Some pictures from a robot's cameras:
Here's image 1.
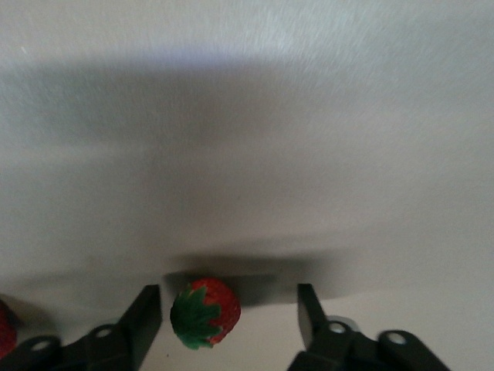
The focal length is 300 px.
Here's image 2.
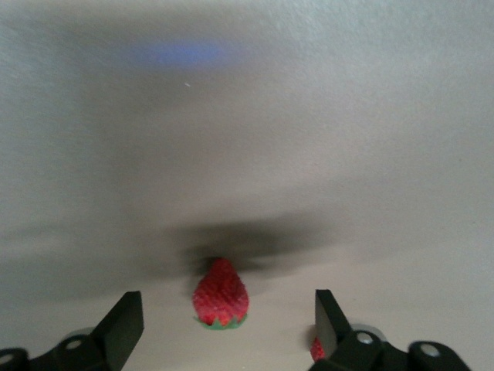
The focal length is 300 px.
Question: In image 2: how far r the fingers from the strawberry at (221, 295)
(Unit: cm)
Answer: 0.6 cm

